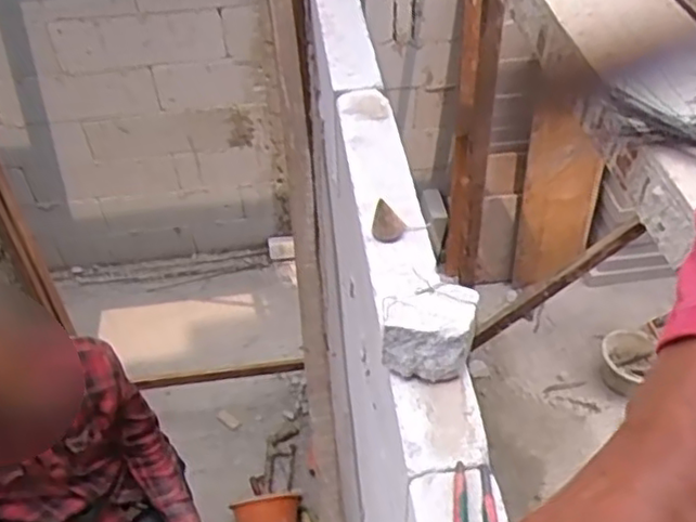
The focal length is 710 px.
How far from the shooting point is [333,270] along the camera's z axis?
1.776 m

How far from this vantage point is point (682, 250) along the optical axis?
0.608 metres

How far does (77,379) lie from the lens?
130.6cm

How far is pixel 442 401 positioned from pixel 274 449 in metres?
2.057

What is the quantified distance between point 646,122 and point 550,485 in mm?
2143

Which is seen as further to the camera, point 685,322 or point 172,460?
point 172,460

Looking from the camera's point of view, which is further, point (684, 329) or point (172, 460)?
point (172, 460)

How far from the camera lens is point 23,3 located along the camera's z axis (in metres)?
2.162

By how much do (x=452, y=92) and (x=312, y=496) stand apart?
1.617m

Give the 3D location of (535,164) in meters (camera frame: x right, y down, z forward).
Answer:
(0.736, -0.382, 2.797)

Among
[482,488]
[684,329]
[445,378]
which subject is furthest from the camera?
[445,378]

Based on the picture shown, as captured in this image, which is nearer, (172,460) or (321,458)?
(321,458)

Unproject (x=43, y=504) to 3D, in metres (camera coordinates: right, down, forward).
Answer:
(-0.611, 0.489, 1.428)

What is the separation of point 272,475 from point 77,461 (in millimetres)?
1239

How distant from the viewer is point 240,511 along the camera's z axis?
2282 millimetres

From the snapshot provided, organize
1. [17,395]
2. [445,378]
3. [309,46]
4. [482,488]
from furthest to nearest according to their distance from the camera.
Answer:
[309,46] → [17,395] → [445,378] → [482,488]

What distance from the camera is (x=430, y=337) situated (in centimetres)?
63.2

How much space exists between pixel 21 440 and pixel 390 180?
90.8 cm

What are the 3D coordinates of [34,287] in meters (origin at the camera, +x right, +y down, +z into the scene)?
(-0.904, 0.076, 2.046)

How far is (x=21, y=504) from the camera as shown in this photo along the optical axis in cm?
139.4

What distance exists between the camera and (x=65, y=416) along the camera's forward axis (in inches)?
52.98

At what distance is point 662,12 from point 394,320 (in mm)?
504

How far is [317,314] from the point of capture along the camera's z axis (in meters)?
1.294
